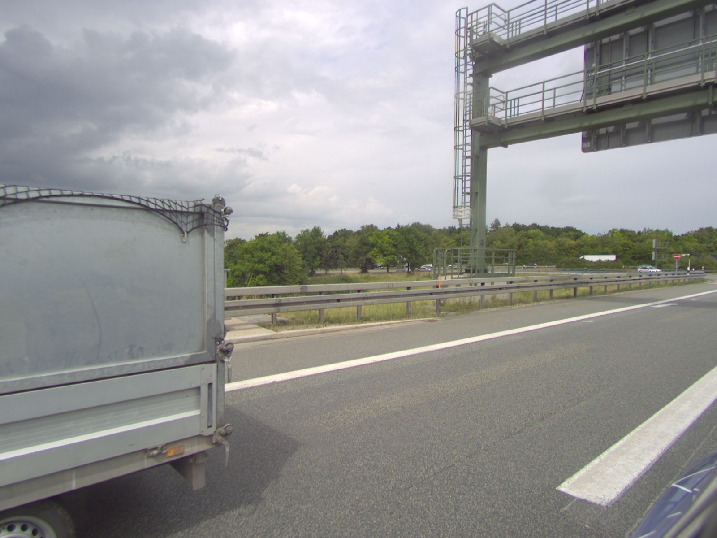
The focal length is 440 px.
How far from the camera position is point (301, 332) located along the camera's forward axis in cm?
922

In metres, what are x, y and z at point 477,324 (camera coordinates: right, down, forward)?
(2.84, 1.28, 10.88)

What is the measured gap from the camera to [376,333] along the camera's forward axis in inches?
367

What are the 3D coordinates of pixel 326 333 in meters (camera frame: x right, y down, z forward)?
(-0.68, 1.30, 9.31)

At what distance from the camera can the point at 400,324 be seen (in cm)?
1094

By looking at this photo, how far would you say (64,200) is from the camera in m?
1.83

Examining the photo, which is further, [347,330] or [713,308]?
[713,308]

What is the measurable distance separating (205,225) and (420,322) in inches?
367

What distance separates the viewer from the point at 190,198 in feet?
7.54

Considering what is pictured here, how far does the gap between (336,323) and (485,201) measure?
413 inches

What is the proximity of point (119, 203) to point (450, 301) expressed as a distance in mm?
15563

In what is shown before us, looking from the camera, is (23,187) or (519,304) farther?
(519,304)

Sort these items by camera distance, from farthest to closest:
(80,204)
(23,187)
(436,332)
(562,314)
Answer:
(562,314), (436,332), (80,204), (23,187)

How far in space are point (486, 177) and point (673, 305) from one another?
7662 mm

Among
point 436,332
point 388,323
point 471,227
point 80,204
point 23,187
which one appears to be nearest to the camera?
point 23,187

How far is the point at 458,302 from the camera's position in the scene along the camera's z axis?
16.6 metres

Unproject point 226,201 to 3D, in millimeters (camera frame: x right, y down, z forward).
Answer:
(-732, -357, 2408)

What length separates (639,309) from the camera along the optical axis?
1443 centimetres

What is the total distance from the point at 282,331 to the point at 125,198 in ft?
23.3

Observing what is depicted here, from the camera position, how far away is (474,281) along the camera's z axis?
49.8 feet

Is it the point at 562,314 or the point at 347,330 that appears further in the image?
the point at 562,314

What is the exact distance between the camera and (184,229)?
87.3 inches

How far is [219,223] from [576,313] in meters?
13.1
